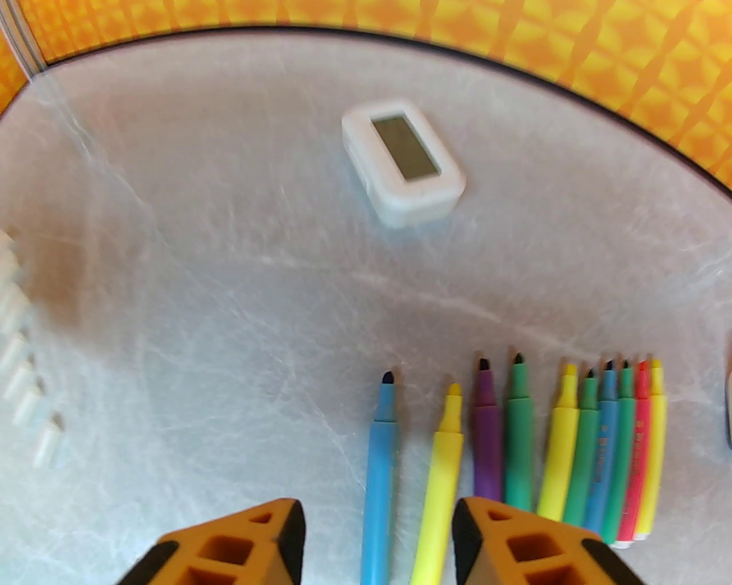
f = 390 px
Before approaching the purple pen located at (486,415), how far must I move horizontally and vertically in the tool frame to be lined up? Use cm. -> To center the purple pen located at (486,415) on the tool axis, the gripper moves 5.7 cm to the right and 4.6 cm down.
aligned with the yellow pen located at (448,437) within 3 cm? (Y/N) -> N
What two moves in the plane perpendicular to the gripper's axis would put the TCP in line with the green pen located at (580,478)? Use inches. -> The in-plane displacement from the gripper axis to the green pen located at (580,478) amounts to 4.5 in to the right and 3.0 in down.
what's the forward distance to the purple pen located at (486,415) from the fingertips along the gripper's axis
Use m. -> 0.083 m.
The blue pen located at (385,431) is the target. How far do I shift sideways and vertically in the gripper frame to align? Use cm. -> To line the gripper up with the blue pen located at (385,431) in its own frame, it should move 0.5 cm to the right and 5.0 cm down.
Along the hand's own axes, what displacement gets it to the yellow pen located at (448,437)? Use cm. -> The hand-frame displacement from the fingertips to the yellow pen located at (448,437) is 3.7 cm to the right, 5.3 cm down and 7.6 cm forward.
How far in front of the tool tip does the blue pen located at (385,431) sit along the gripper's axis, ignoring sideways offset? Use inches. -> 3.1 in from the fingertips.
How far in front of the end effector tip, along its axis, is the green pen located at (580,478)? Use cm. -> 5.5 cm.
